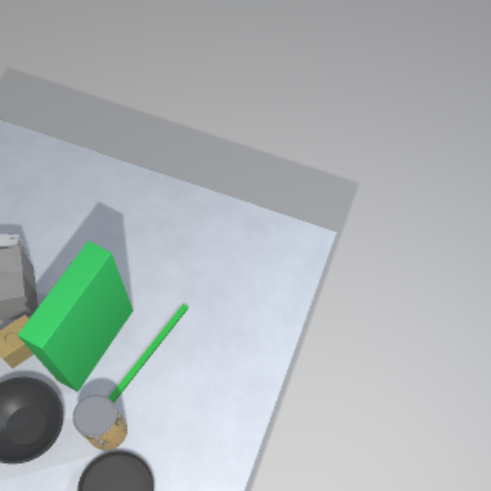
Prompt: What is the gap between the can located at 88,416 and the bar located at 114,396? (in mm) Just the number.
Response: 10

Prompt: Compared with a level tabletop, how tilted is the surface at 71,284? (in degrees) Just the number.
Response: 0

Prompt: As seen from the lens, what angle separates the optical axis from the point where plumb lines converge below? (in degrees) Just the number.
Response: 28

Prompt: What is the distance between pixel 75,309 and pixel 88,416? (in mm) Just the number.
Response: 169

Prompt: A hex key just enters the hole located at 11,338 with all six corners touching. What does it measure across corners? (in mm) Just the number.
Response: 22

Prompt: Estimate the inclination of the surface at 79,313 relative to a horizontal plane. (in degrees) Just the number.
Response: 90

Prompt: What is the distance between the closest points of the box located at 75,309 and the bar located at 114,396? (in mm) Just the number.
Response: 52

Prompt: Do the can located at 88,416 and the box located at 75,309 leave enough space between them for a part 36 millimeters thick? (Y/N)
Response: Y.

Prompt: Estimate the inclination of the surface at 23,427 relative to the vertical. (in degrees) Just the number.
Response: 90

